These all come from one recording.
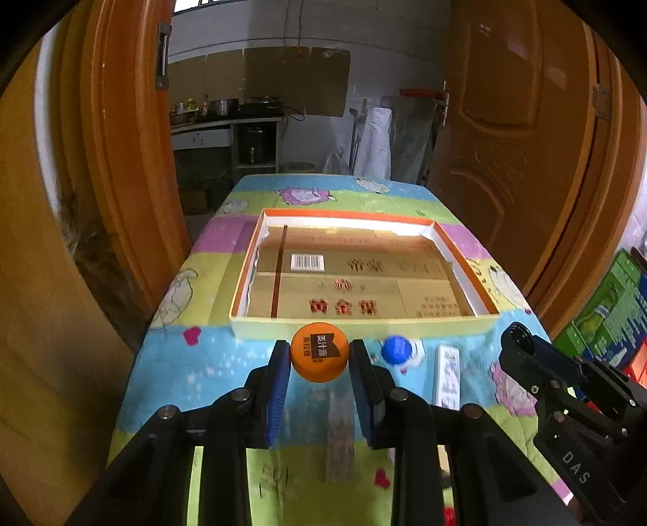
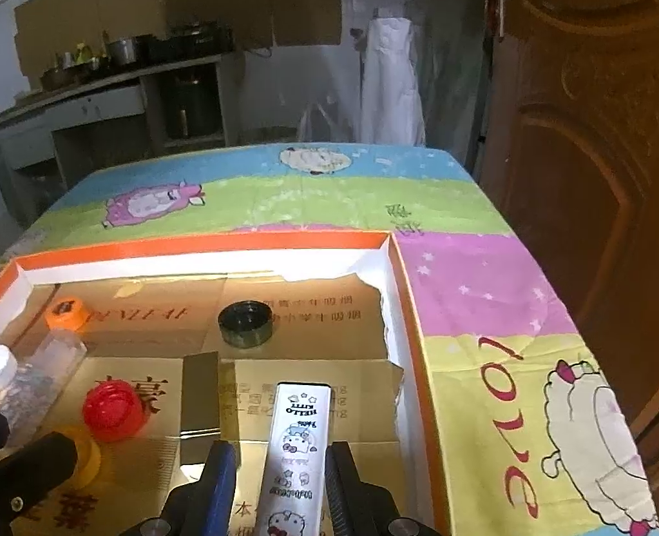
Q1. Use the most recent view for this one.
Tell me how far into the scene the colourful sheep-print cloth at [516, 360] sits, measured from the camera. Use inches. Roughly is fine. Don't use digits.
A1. Eight inches.

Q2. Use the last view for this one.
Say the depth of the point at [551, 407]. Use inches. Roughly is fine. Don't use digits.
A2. Seven inches.

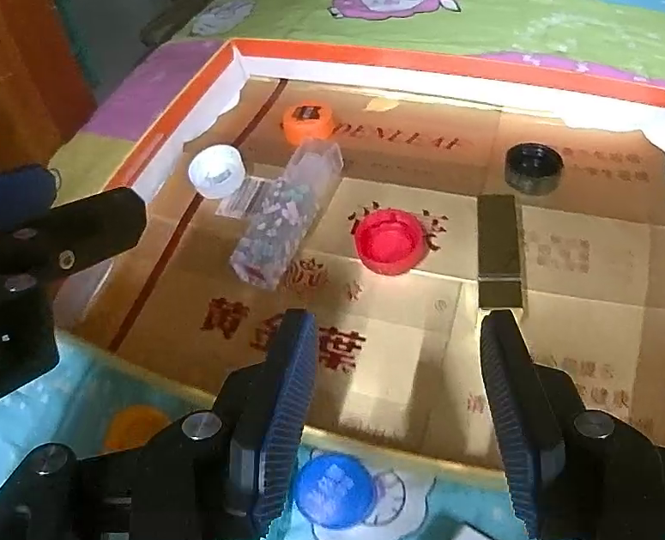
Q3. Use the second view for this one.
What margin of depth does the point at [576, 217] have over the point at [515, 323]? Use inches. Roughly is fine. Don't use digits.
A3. Fourteen inches.

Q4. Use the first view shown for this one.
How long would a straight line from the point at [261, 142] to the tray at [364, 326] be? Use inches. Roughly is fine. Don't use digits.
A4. Sixty-nine inches.

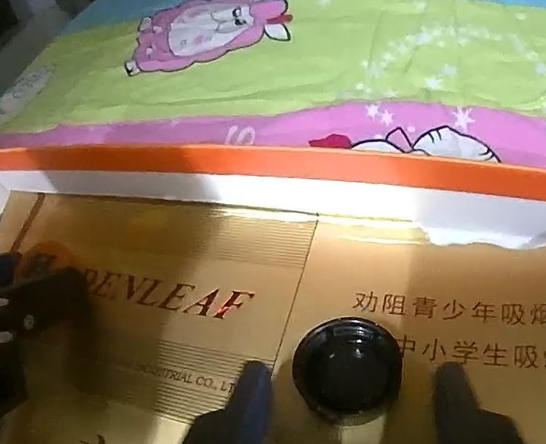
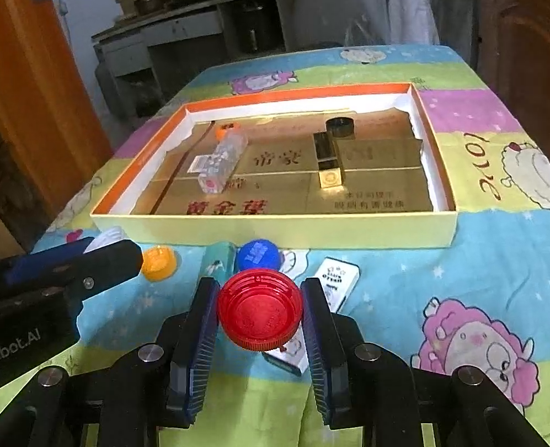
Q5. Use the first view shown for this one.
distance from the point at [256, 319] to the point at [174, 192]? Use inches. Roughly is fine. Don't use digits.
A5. Nine inches.

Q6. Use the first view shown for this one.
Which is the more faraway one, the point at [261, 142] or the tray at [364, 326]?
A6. The point at [261, 142].

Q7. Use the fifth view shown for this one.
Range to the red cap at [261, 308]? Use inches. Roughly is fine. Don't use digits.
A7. Five inches.

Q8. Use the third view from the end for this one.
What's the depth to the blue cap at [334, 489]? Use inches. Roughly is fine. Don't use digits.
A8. Seven inches.

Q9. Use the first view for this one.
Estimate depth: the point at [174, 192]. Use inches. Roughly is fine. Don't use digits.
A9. Eleven inches.

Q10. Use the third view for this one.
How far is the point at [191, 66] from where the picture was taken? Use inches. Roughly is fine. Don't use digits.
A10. Fifteen inches.

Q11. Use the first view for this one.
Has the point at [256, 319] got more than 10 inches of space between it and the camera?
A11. No.

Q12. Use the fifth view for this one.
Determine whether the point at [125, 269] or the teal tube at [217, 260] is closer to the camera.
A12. The point at [125, 269].

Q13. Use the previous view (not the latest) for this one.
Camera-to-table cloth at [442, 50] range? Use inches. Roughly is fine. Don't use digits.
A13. Nine inches.

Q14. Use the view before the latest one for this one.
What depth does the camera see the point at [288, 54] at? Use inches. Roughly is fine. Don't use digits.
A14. Ten inches.

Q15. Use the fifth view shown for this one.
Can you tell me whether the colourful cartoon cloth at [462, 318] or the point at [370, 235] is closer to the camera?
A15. The colourful cartoon cloth at [462, 318].

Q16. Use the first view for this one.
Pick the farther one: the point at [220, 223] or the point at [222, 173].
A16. The point at [222, 173].

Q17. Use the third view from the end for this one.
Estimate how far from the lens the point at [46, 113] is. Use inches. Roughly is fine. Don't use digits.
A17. Thirteen inches.

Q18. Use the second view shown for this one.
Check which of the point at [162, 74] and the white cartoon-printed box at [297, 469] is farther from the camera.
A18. The point at [162, 74].

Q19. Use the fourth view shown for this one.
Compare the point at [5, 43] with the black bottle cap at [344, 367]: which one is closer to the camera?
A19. The black bottle cap at [344, 367].

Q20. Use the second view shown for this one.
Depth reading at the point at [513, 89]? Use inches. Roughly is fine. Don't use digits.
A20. Thirty-three inches.

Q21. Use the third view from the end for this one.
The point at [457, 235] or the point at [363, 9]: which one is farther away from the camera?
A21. The point at [363, 9].

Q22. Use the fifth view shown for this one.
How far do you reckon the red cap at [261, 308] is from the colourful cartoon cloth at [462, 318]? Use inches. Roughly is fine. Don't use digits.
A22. Five inches.

